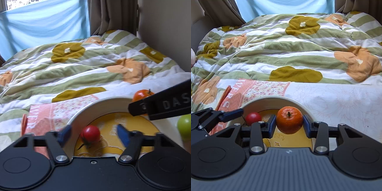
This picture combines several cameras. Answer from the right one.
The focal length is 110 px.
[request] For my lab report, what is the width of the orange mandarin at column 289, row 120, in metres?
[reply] 0.033 metres.
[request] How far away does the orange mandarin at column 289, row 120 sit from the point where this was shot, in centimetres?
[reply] 12.5 centimetres.
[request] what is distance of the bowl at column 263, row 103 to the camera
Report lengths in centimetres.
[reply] 22.4 centimetres.
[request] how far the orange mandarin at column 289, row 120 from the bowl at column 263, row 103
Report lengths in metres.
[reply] 0.112 metres.
